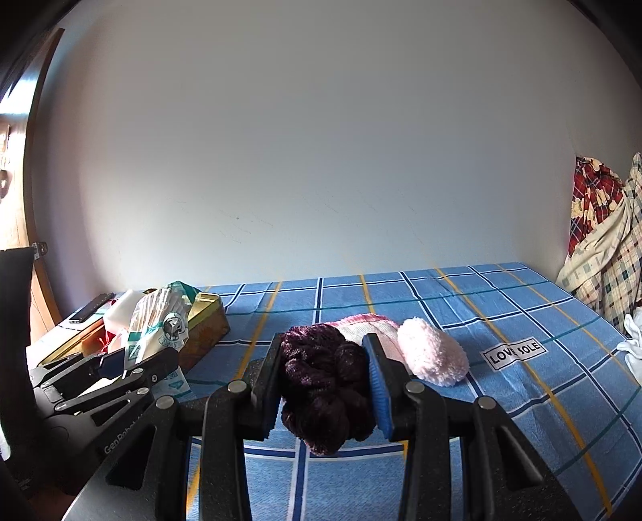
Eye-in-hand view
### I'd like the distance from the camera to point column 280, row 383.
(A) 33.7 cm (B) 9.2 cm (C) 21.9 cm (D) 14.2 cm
(B)

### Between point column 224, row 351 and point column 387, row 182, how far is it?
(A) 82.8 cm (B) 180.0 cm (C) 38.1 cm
(C)

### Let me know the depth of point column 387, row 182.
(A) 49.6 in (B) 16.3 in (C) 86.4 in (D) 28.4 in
(B)

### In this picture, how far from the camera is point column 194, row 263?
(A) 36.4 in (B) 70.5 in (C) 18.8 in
(C)

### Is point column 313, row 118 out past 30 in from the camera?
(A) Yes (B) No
(B)

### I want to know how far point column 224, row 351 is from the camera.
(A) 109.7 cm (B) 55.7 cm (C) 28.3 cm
(C)

